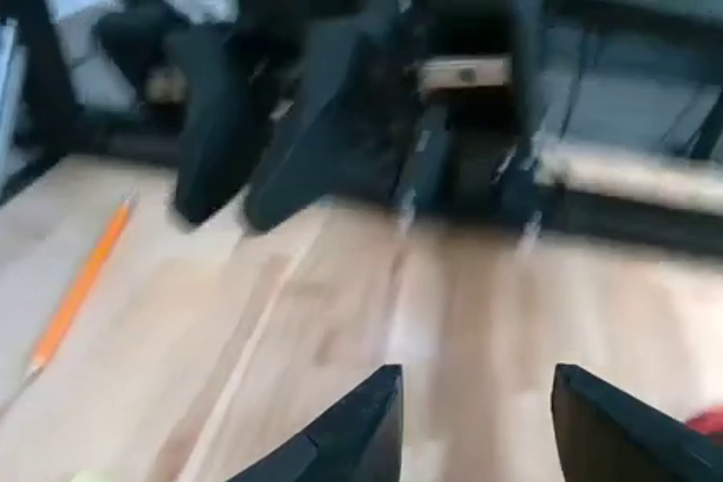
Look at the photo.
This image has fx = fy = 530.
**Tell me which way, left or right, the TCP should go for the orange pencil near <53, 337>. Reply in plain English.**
For the orange pencil near <53, 337>, it's left.

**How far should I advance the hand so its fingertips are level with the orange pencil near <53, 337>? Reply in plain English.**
Roughly 18.8 cm ahead of the tips.

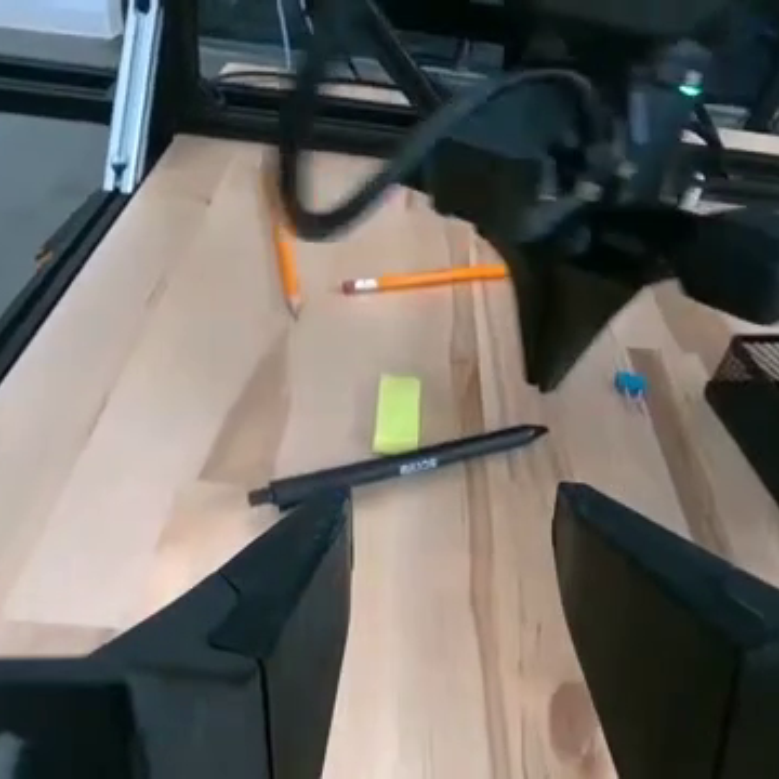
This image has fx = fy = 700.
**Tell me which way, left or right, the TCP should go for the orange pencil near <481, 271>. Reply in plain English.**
For the orange pencil near <481, 271>, it's right.

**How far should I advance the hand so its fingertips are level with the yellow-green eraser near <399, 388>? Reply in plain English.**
Roughly 23.0 cm ahead of the tips.

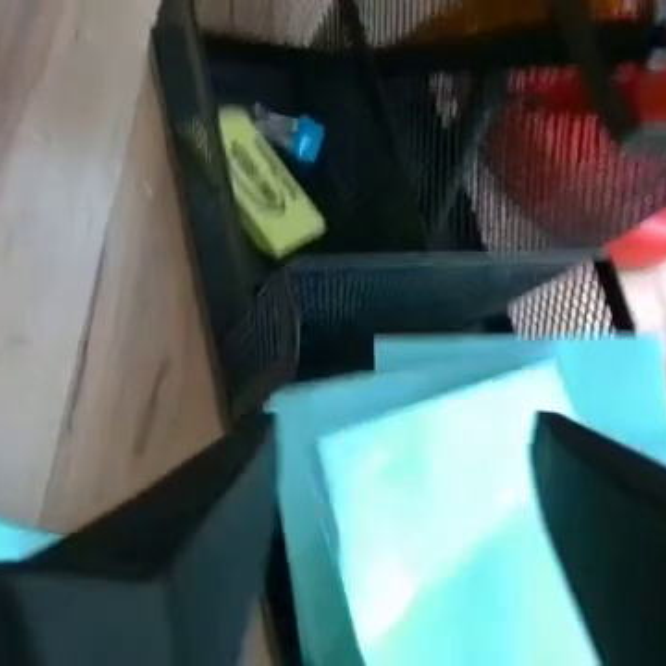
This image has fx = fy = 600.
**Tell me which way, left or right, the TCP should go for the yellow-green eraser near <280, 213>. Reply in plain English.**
For the yellow-green eraser near <280, 213>, it's left.

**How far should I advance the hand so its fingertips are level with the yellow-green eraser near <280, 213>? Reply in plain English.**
Roughly 8.1 cm ahead of the tips.

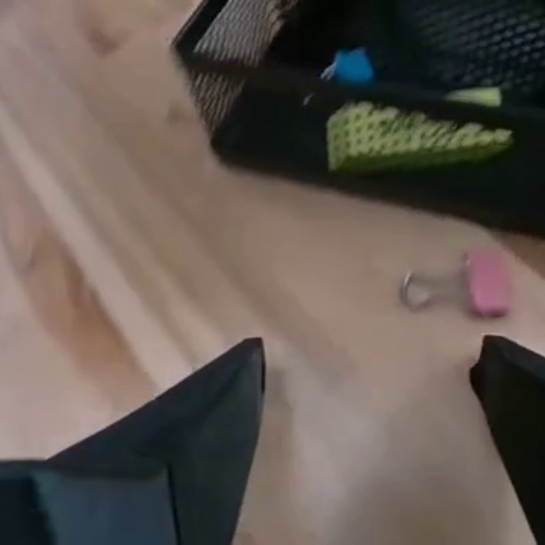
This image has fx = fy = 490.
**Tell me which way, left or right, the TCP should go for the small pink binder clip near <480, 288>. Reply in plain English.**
For the small pink binder clip near <480, 288>, it's right.

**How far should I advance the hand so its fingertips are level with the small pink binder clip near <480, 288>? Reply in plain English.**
Roughly 1.8 cm ahead of the tips.

